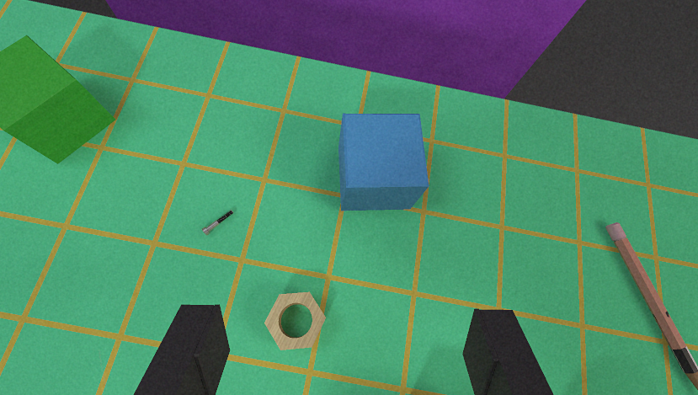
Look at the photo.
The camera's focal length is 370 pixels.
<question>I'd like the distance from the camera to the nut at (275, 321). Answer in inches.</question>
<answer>7in</answer>
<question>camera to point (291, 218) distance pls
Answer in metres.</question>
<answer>0.21m</answer>
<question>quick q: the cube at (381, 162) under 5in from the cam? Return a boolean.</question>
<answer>false</answer>
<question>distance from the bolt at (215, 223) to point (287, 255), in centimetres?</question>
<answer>4cm</answer>
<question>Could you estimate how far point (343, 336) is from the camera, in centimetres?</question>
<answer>19cm</answer>
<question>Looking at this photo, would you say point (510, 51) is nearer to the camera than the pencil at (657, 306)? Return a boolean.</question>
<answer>false</answer>
